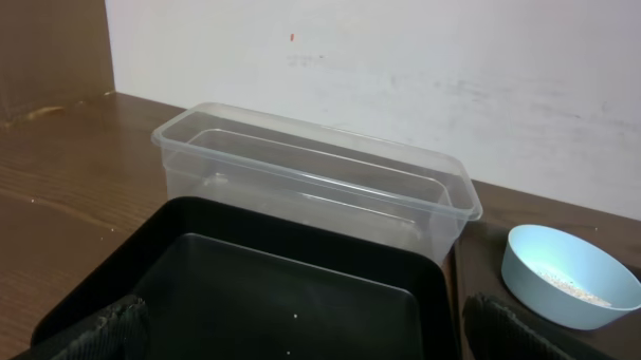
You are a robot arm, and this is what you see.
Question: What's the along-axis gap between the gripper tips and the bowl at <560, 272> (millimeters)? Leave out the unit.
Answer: 237

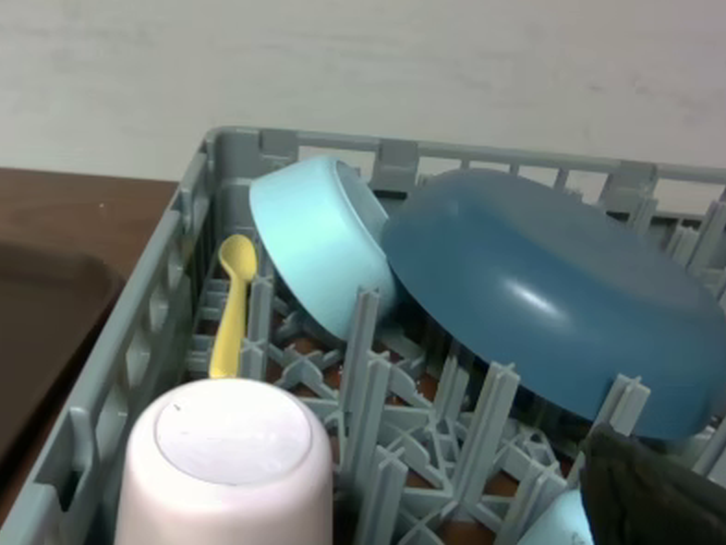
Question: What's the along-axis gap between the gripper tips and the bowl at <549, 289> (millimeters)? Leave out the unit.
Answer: 176

